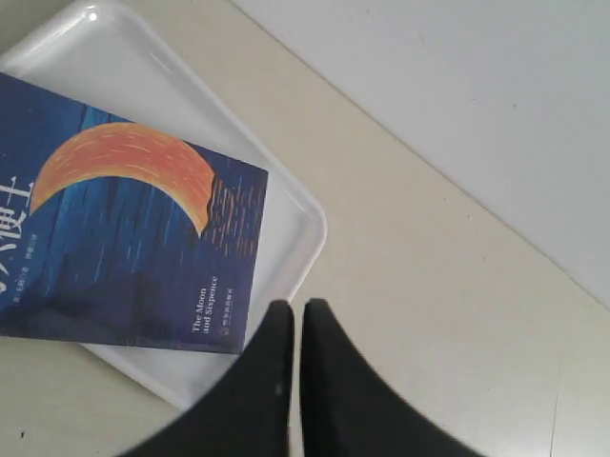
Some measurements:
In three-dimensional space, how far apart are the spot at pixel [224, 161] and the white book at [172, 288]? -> not found
Please compare the spot at pixel [264, 62] and the spot at pixel [330, 319] and say which is nearer to the camera. -> the spot at pixel [330, 319]
what depth is the tray at [291, 243] at -> roughly 40.4cm
Could you estimate how far the blue book at [124, 248] is from the camera? -> roughly 30.8cm
